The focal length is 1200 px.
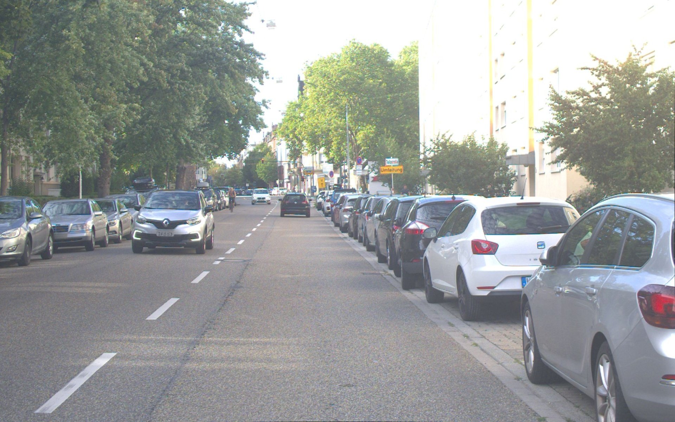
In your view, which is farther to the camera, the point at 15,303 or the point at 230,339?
the point at 15,303

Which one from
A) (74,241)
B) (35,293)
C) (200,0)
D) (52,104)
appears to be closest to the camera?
(35,293)

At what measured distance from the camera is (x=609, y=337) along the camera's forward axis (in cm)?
636

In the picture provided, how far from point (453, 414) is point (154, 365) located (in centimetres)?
318

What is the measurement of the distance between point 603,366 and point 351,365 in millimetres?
3991

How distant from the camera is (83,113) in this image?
43.3 metres

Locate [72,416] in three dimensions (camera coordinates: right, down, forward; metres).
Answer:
(-1.79, 1.41, 8.19)

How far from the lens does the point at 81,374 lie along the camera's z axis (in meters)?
9.89

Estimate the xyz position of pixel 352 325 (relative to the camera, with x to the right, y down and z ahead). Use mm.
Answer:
(197, 1363, 13873)

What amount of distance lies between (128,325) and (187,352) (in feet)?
7.85

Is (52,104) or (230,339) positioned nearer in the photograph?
(230,339)

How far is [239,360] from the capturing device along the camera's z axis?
10878 mm

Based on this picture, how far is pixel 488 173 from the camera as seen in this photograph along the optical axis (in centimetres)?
5853

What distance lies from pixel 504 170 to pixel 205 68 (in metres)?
20.8

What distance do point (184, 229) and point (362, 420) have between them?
21290 mm

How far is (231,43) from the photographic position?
7000 centimetres

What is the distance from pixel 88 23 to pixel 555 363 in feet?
113

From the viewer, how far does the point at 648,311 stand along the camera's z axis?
613 centimetres

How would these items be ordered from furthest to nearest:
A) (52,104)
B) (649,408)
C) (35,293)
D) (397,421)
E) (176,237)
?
(52,104), (176,237), (35,293), (397,421), (649,408)

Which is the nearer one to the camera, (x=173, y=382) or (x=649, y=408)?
(x=649, y=408)

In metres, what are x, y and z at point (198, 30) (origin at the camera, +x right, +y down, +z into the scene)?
(-8.21, -10.52, 72.20)

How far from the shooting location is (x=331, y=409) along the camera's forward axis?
27.9 feet

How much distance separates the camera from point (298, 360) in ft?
36.0
